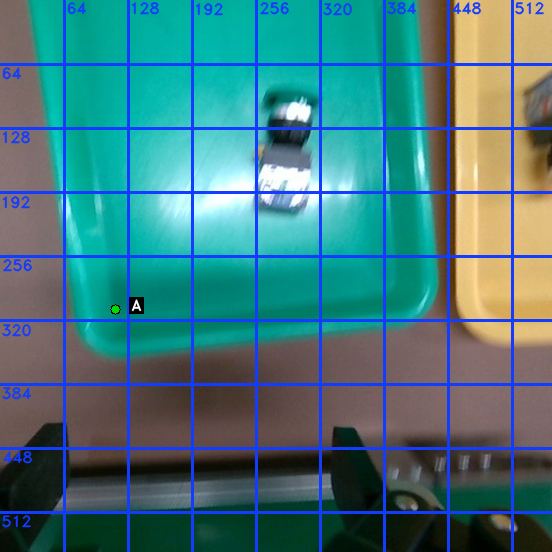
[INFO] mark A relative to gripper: Left by 7.5 cm, up by 1.5 cm, forward by 17.1 cm
